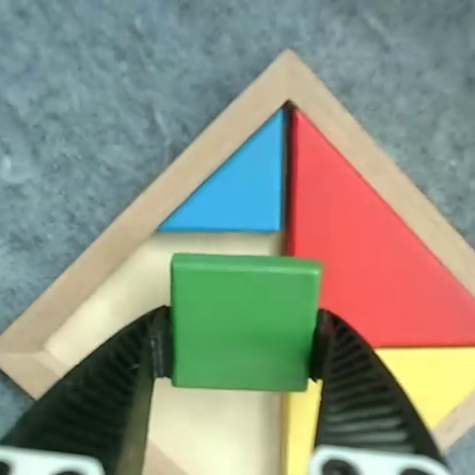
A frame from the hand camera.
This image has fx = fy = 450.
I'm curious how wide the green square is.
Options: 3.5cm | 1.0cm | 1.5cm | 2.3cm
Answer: 3.5cm
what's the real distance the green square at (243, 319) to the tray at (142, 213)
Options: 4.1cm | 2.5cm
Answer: 4.1cm
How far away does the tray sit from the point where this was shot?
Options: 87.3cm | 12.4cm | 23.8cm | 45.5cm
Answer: 12.4cm
